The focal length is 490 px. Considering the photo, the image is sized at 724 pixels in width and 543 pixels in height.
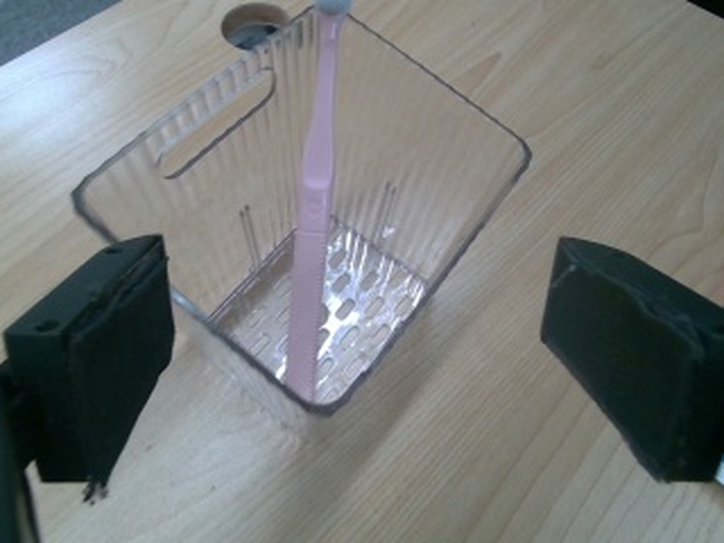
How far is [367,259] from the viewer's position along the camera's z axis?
255mm

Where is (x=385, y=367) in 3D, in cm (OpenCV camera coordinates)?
(1.1, 4.5, 23.2)

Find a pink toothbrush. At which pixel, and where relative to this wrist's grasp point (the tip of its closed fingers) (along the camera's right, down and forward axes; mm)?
(311,227), offset (-21, -18, 69)

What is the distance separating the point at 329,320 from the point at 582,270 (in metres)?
0.158

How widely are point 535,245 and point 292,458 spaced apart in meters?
0.166

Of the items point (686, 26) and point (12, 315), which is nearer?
point (12, 315)

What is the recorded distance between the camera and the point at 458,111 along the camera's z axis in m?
0.166

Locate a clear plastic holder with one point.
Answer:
[449, 216]

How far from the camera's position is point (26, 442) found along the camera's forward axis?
6.6 cm

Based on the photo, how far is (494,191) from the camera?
6.66 inches

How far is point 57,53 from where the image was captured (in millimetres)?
301

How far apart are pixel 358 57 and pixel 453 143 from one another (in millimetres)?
46

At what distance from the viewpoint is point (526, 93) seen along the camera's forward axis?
12.64 inches

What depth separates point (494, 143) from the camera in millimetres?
166

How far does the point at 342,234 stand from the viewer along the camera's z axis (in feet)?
0.854

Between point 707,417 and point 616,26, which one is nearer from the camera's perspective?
point 707,417

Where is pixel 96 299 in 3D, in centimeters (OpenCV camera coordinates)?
(-4.1, 0.4, 7.4)

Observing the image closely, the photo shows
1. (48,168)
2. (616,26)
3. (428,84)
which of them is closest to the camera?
(428,84)

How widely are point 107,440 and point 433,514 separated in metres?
0.166
